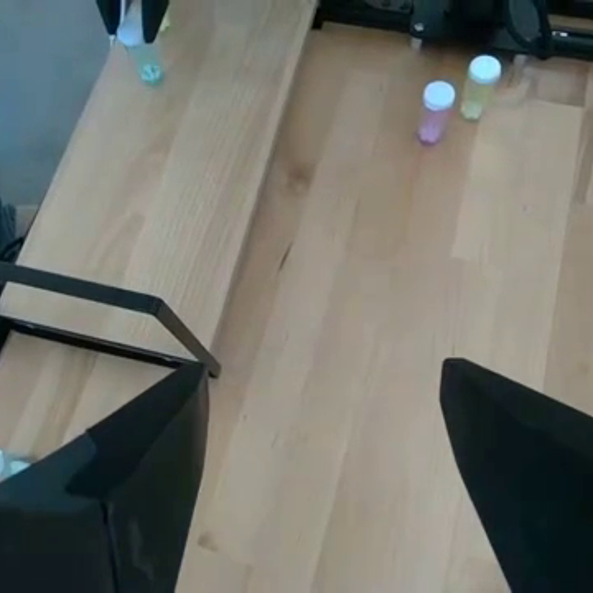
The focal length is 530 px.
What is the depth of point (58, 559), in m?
0.046
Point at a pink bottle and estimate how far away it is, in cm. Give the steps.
Location: (438, 93)
Endpoints: (433, 143), (441, 81)
Size in pixels = √((441 − 433)² + (143 − 81)²) = 63 px
Physical size ≈ 6.1 cm
Depth = focal length × physical size / size in pixels = 530 × 6.1 / 63 = 51.3 cm
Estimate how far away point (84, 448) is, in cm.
6.7
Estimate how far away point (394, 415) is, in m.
0.440
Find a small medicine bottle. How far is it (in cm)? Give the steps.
Location: (486, 68)
Endpoints: (465, 117), (491, 56)
Size in pixels = √((491 − 465)² + (117 − 56)²) = 66 px
Physical size ≈ 6.1 cm
Depth = focal length × physical size / size in pixels = 530 × 6.1 / 66 = 49.0 cm
